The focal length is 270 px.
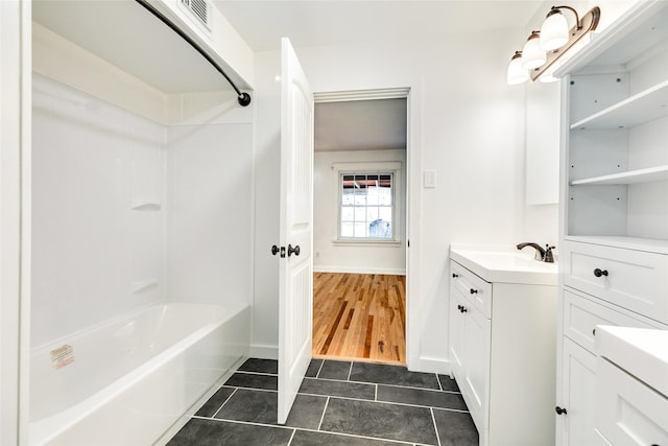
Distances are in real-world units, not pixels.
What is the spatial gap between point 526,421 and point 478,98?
1841mm

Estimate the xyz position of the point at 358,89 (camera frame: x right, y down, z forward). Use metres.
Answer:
(0.18, -0.97, 1.97)

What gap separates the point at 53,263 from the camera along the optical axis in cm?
147

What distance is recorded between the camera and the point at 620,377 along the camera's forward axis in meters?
0.50

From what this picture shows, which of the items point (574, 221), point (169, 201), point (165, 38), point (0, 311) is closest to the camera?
point (0, 311)

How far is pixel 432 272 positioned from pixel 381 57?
157cm

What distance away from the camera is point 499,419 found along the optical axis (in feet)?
3.86

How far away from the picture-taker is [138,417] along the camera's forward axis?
44.9 inches

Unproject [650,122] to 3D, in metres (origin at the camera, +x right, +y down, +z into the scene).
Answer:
(1.08, -0.34, 0.93)

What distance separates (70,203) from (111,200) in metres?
0.24

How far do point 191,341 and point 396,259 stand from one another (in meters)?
4.12

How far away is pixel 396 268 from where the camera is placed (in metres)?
5.14

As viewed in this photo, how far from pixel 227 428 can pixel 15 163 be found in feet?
4.55

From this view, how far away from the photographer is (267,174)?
2.12 m

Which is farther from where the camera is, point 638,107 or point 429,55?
point 429,55

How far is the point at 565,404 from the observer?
100 cm

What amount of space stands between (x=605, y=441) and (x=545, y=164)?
4.67 ft

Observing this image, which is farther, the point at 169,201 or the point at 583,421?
the point at 169,201

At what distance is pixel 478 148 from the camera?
6.10 ft

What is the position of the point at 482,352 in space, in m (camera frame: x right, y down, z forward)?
(0.69, 0.60, 1.26)

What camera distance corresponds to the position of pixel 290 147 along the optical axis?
4.73ft

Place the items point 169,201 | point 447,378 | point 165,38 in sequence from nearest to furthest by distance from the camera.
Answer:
point 165,38, point 447,378, point 169,201

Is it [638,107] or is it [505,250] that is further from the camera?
[505,250]
